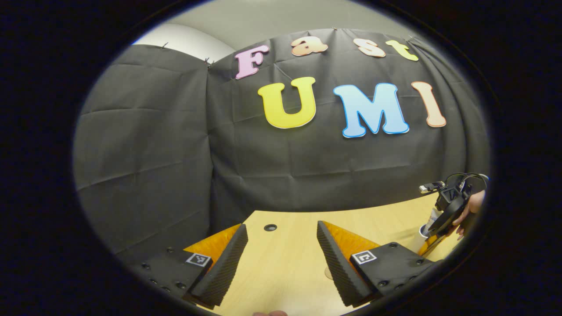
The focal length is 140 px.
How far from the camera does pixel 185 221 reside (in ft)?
2.507

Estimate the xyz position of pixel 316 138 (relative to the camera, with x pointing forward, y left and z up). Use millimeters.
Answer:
(814, -214, 141)

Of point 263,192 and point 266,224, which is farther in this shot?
point 263,192

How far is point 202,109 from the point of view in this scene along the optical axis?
3.574ft

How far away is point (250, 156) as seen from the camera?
98.4 centimetres

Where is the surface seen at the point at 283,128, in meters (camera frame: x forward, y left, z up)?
(0.886, -0.013, 0.227)

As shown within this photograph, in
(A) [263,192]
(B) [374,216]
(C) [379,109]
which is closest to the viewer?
(B) [374,216]

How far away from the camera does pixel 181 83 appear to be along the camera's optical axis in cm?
84.2

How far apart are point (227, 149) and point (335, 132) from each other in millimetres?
809

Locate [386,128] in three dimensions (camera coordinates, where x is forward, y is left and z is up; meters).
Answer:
(0.633, -0.622, 0.209)

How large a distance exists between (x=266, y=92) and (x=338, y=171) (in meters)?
0.790

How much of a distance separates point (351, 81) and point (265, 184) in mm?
996

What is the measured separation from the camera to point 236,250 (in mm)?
95

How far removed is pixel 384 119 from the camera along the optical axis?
0.632 meters

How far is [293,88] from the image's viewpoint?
85.0 centimetres

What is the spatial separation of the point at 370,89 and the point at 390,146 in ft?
1.399

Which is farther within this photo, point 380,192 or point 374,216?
point 380,192

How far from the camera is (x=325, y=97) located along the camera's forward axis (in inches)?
30.26

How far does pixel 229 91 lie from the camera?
1026 mm

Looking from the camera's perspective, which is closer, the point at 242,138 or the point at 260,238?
the point at 260,238

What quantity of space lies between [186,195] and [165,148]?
431mm

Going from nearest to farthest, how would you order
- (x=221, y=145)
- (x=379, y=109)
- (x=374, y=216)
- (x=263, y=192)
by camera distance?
1. (x=374, y=216)
2. (x=379, y=109)
3. (x=263, y=192)
4. (x=221, y=145)

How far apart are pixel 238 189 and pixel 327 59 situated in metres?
1.324
